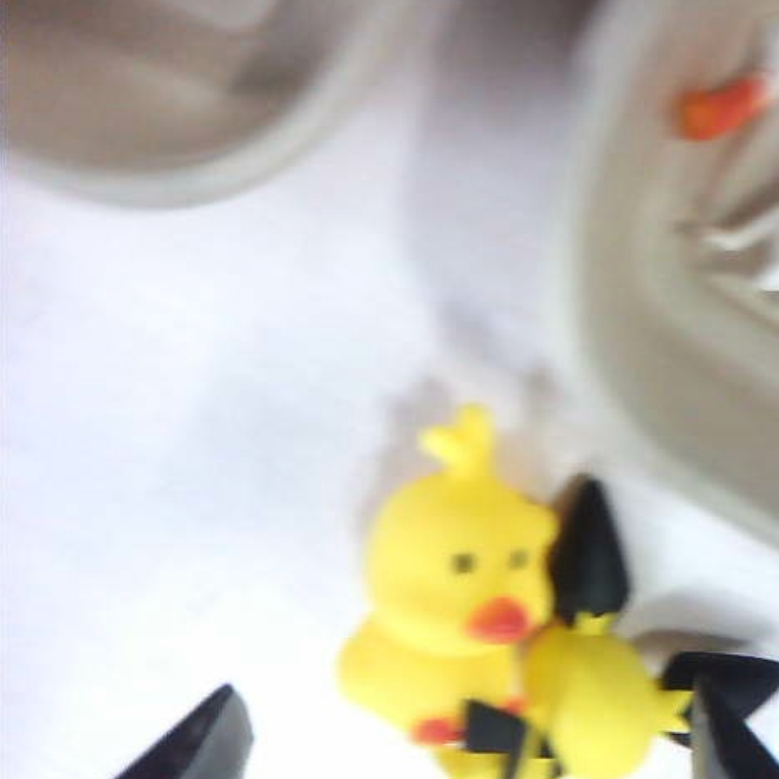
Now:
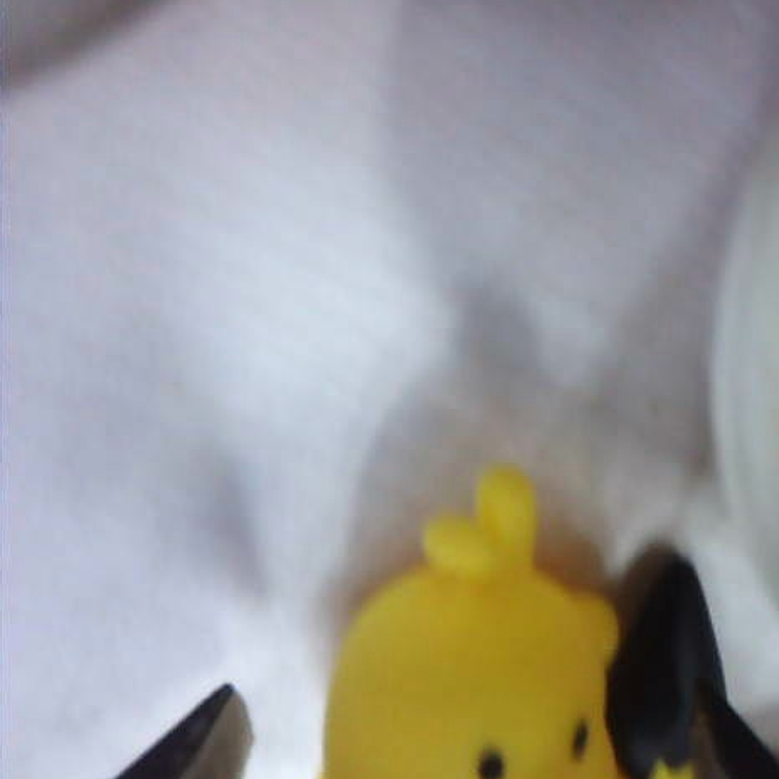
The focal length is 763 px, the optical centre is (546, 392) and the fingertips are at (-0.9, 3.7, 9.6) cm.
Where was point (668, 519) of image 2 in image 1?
[587, 457]
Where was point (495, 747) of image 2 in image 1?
[461, 553]
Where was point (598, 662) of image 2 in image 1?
[537, 534]
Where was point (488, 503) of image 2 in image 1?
[463, 424]
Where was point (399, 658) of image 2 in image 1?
[406, 510]
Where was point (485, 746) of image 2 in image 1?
[454, 552]
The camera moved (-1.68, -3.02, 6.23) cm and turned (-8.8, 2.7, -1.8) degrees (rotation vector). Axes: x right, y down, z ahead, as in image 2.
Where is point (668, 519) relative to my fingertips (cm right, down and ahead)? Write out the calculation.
Match in image 1: (587, 457)
Lens distortion: small
Without the rotation = (587, 457) rotated by (8.8, -2.7, 1.8) degrees = (551, 340)
Shift in y = 340 - 519 = -179 px
Pixels from centre = 340 - 392 = -52 px
Depth = (focal length * move down - pixels from centre * move ahead) / shift = (763 * (-3.02) - (-52) * 6.23) / (-179) = (-2304.26 - (-323.96)) / (-179) = -1980.3 / (-179) = 11.1 cm
Right of the camera = (x - centre x) * depth / focal length = (668 - 546) * 11.1 / 763 = 1.8 cm
Down from the camera = (y - centre y) * depth / focal length = (519 - 392) * 11.1 / 763 = 1.8 cm
From the fingertips = (right, down, depth) - fingertips = (1.8, 1.8, 11.1) - (-0.9, 3.7, 9.6) = (2.7, -1.9, 1.5) cm
Between the fingers? no
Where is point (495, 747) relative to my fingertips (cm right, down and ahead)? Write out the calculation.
Match in image 1: (461, 553)
Lens distortion: small
Without the rotation = (461, 553) rotated by (8.8, -2.7, 1.8) degrees = (423, 431)
Shift in y = 431 - 747 = -316 px
Pixels from centre = 431 - 392 = 39 px
Depth = (focal length * move down - pixels from centre * move ahead) / shift = (763 * (-3.02) - 39 * 6.23) / (-316) = (-2304.26 - 242.97) / (-316) = -2547.23 / (-316) = 8.1 cm
Right of the camera = (x - centre x) * depth / focal length = (495 - 546) * 8.1 / 763 = -0.5 cm
Down from the camera = (y - centre y) * depth / focal length = (747 - 392) * 8.1 / 763 = 3.8 cm
From the fingertips = (right, down, depth) - fingertips = (-0.5, 3.8, 8.1) - (-0.9, 3.7, 9.6) = (0.4, 0.1, -1.5) cm
Between the fingers? yes
